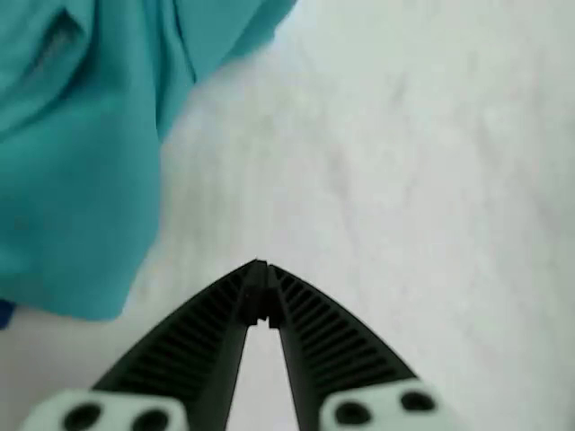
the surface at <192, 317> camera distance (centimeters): 10.2
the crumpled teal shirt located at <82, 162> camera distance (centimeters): 13.1
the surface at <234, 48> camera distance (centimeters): 14.2
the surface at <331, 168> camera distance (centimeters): 16.4
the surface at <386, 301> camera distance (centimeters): 16.8
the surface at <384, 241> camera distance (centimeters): 16.5
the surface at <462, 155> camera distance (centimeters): 16.0
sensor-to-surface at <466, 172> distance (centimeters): 16.0
